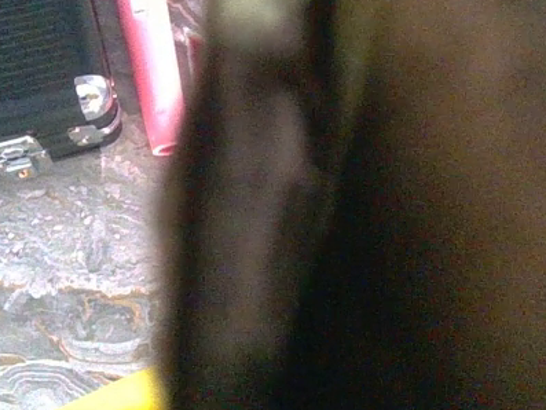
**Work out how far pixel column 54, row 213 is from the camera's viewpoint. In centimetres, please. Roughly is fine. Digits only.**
28

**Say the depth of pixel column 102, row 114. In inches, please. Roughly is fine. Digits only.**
10

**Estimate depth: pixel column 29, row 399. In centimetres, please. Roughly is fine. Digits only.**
26

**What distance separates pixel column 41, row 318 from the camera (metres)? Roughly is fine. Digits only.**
0.27

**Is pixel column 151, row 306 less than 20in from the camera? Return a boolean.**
True

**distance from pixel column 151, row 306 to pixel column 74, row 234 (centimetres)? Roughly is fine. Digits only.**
6

